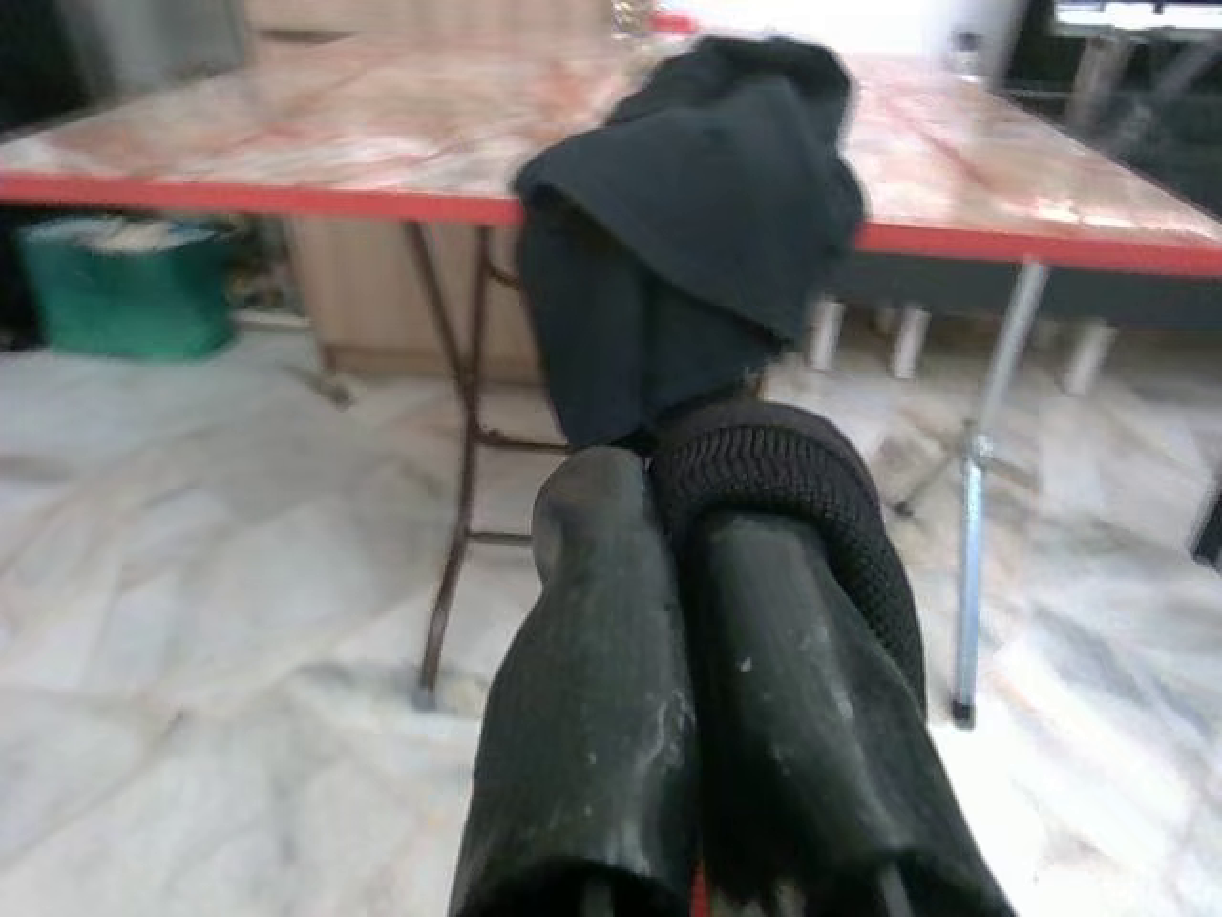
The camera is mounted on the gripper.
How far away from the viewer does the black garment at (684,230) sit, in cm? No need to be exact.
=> The camera is 46 centimetres from the black garment at (684,230).
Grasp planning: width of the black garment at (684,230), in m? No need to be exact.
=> My estimate is 0.23 metres.
